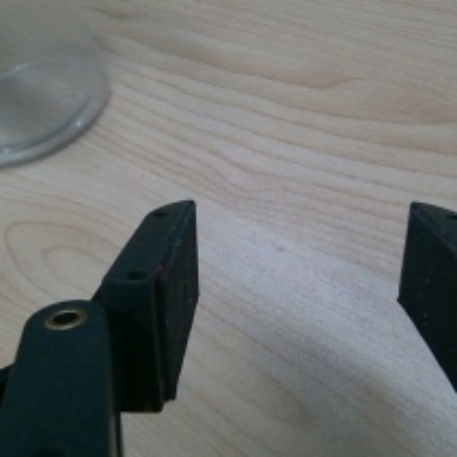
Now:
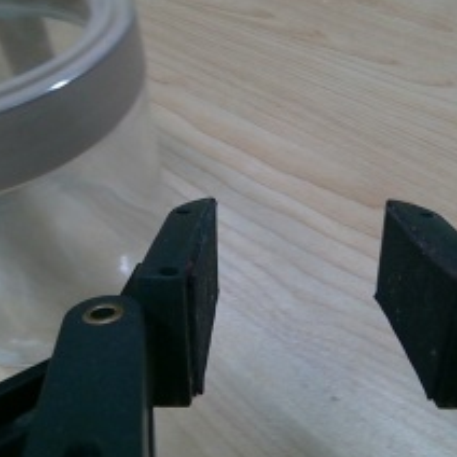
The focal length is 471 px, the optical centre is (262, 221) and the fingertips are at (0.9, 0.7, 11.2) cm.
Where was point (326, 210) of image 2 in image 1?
[275, 96]
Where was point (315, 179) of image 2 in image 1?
[265, 73]
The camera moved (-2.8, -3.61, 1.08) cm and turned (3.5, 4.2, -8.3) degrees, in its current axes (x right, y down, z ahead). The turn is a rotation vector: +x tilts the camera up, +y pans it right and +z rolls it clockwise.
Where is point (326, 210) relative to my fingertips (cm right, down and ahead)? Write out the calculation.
In image 1: (275, 96)
Lens distortion: small
With the camera's turn undone = (275, 96) rotated by (-3.5, -4.2, 8.3) degrees = (256, 127)
Parallax in y = 127 - 210 = -83 px
Pixels from centre = 127 - 221 = -94 px
Depth = (focal length * move down - pixels from centre * move ahead) / parallax = (471 * (-3.61) - (-94) * 1.08) / (-83) = (-1700.31 - (-101.52)) / (-83) = -1598.79 / (-83) = 19.3 cm
Right of the camera = (x - centre x) * depth / focal length = (326 - 262) * 19.3 / 471 = 2.6 cm
Down from the camera = (y - centre y) * depth / focal length = (210 - 221) * 19.3 / 471 = -0.5 cm
From the fingertips = (right, down, depth) - fingertips = (2.6, -0.5, 19.3) - (0.9, 0.7, 11.2) = (1.7, -1.2, 8.1) cm
Is that point where the fingertips would close? no
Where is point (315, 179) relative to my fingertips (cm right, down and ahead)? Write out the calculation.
In image 1: (265, 73)
Lens distortion: small
With the camera's turn undone = (265, 73) rotated by (-3.5, -4.2, 8.3) degrees = (250, 103)
Parallax in y = 103 - 179 = -76 px
Pixels from centre = 103 - 221 = -118 px
Depth = (focal length * move down - pixels from centre * move ahead) / parallax = (471 * (-3.61) - (-118) * 1.08) / (-76) = (-1700.31 - (-127.44)) / (-76) = -1572.87 / (-76) = 20.7 cm
Right of the camera = (x - centre x) * depth / focal length = (315 - 262) * 20.7 / 471 = 2.3 cm
Down from the camera = (y - centre y) * depth / focal length = (179 - 221) * 20.7 / 471 = -1.8 cm
From the fingertips = (right, down, depth) - fingertips = (2.3, -1.8, 20.7) - (0.9, 0.7, 11.2) = (1.4, -2.5, 9.5) cm
Is that point where the fingertips would close? no
